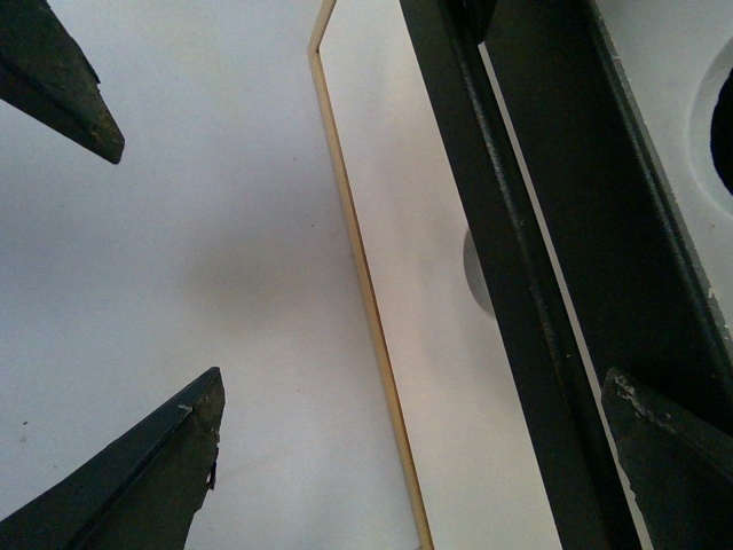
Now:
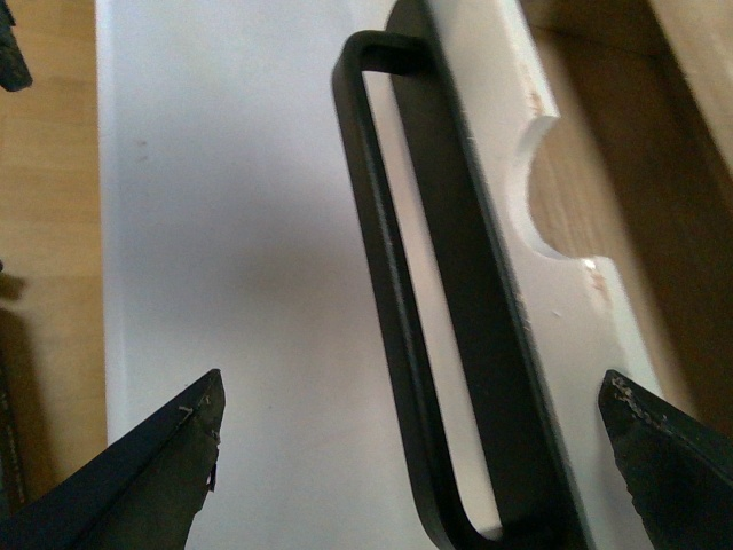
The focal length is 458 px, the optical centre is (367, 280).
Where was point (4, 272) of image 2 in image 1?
out of view
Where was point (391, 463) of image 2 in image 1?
[318, 494]
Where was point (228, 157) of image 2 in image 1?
hidden
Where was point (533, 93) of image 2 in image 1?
out of view
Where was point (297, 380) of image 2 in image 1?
hidden
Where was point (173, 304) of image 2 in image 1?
[10, 315]
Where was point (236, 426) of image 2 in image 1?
hidden
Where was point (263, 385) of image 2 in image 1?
[142, 411]
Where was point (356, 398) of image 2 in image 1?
[272, 415]
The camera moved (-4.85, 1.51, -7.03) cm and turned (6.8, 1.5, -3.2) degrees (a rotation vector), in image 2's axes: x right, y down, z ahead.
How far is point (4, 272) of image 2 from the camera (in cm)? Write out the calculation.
Match in image 1: out of view, so can't triangulate
Depth ≈ 91.9 cm
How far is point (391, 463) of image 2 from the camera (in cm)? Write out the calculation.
Match in image 1: (318, 494)
Lens distortion: small
With the camera's turn undone = (318, 494) rotated by (-6.8, -1.5, 3.2) degrees = (288, 562)
Shift in x = 288 - 391 = -103 px
Pixels from centre = 288 - 367 = -79 px
Depth = (focal length · move right - pixels from centre · move ahead) / shift = (458 · (-4.85) - (-79) · (-7.03)) / (-103) = (-2221.3 - 555.37) / (-103) = -2776.67 / (-103) = 27.0 cm
